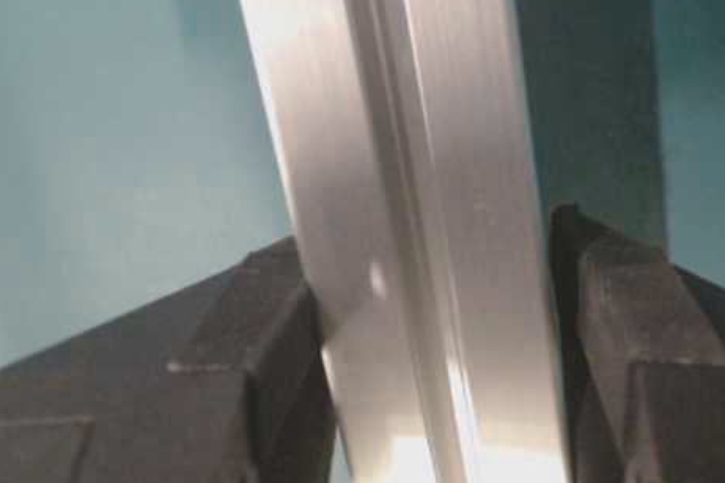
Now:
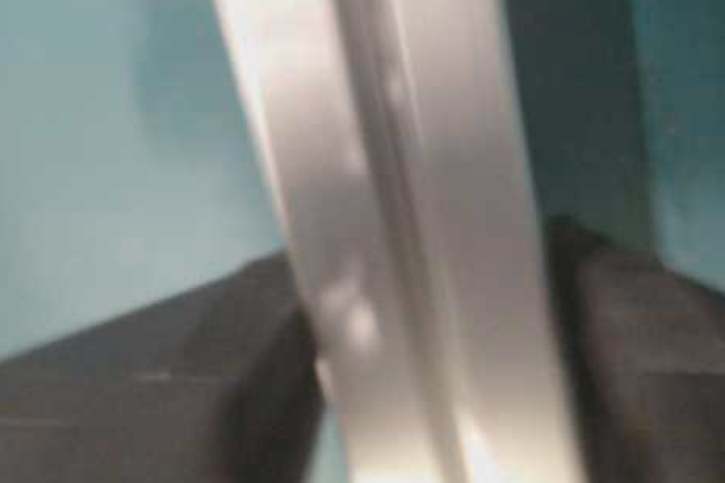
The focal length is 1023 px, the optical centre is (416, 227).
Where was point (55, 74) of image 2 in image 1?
[82, 33]
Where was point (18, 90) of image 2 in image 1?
[46, 47]
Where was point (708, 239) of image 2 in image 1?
[671, 202]
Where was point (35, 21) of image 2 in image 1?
out of view
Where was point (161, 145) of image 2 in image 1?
[178, 102]
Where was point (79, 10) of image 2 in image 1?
out of view
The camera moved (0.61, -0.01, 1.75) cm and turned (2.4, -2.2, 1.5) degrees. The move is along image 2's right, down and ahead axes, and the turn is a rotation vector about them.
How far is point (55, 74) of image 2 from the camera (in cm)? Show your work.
In image 1: (82, 33)
Lens distortion: small
Corrected for the turn = (82, 33) rotated by (-2.4, 2.2, -1.5) degrees = (123, 87)
Shift in x = 123 - 55 = 68 px
Pixels from centre = 123 - 416 = -293 px
Depth = (focal length × move right - pixels from centre × move ahead) / shift = (1023 × 0.61 - (-293) × 1.75) / 68 = (624.03 - (-512.75)) / 68 = 1136.78 / 68 = 16.7 cm
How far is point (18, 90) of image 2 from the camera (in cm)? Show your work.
In image 1: (46, 47)
Lens distortion: small
Corrected for the turn = (46, 47) rotated by (-2.4, 2.2, -1.5) degrees = (88, 102)
Shift in x = 88 - 18 = 70 px
Pixels from centre = 88 - 416 = -328 px
Depth = (focal length × move right - pixels from centre × move ahead) / shift = (1023 × 0.61 - (-328) × 1.75) / 70 = (624.03 - (-574)) / 70 = 1198.03 / 70 = 17.1 cm
